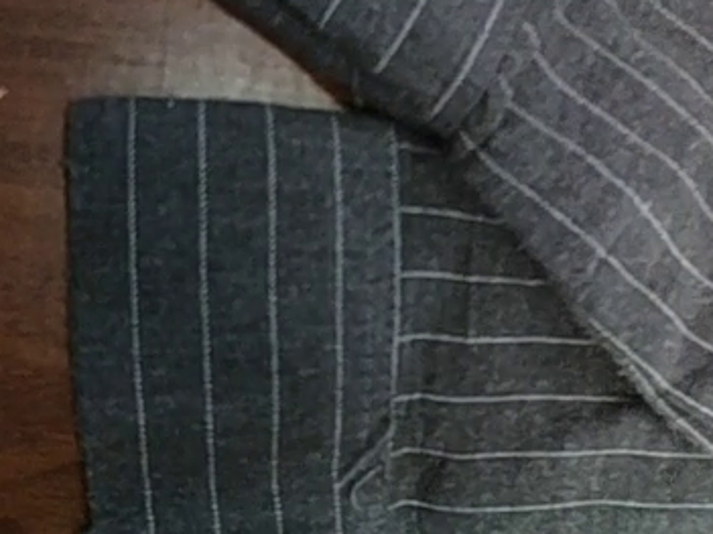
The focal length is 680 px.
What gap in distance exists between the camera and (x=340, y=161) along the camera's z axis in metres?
0.11

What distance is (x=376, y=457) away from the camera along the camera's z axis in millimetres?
121

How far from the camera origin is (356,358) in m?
0.12

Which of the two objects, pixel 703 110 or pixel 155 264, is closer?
pixel 155 264

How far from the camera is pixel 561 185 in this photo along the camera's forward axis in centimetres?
11.5

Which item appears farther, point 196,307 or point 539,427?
point 539,427

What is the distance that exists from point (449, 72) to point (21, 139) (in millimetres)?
68

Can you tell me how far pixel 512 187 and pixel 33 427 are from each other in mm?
90

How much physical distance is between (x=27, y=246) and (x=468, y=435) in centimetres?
8.6

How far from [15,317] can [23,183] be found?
2.1 centimetres

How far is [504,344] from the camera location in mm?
127

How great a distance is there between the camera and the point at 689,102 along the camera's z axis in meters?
0.12

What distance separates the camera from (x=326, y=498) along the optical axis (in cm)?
11.9

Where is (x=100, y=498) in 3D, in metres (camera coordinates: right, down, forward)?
(-0.042, 0.039, 0.104)

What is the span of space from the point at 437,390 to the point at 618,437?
1.65 inches

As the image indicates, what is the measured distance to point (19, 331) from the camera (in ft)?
0.32

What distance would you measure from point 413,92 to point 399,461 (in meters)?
0.07

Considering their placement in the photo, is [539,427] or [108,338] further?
[539,427]

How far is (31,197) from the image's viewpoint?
0.10m

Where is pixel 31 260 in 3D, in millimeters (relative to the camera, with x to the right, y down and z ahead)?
(-51, -1, 98)

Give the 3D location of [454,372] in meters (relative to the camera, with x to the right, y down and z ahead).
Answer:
(0.018, 0.019, 0.125)
